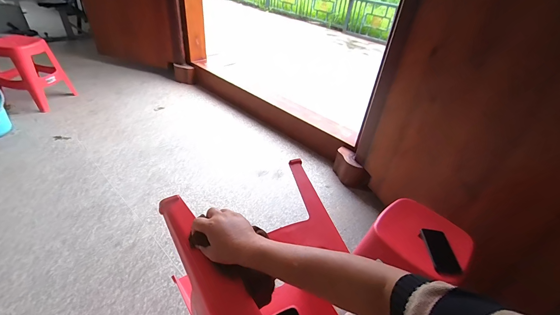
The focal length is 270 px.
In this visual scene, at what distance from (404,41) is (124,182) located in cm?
167.6

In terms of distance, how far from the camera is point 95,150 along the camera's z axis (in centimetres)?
177.4

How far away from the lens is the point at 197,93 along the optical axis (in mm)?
2676

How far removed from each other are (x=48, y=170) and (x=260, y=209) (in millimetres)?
1273

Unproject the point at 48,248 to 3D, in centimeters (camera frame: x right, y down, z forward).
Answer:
(-104.4, 40.9, 121.2)

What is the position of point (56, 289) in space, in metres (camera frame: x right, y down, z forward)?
(-0.886, 0.524, 1.067)

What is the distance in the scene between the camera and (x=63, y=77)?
84.75 inches

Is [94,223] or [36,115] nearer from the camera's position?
[94,223]

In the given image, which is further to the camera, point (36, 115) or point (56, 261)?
point (36, 115)

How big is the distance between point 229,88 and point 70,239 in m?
1.711

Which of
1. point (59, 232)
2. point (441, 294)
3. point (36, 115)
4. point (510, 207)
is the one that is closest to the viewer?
point (441, 294)

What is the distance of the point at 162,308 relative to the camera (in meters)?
1.060

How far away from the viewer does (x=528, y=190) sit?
946 millimetres

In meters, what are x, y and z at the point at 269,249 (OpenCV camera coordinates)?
(-0.018, 0.149, 0.434)

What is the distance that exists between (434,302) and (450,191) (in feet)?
4.118

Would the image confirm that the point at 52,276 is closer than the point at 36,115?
Yes

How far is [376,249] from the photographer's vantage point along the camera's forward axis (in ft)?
2.911

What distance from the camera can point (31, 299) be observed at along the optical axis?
40.64 inches

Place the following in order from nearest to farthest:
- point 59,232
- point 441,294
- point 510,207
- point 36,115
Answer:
1. point 441,294
2. point 510,207
3. point 59,232
4. point 36,115

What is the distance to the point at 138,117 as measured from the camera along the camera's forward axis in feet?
6.966

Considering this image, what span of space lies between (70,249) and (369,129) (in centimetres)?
165.0

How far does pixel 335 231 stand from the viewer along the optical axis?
0.618 m

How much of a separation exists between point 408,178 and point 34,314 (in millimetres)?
1761
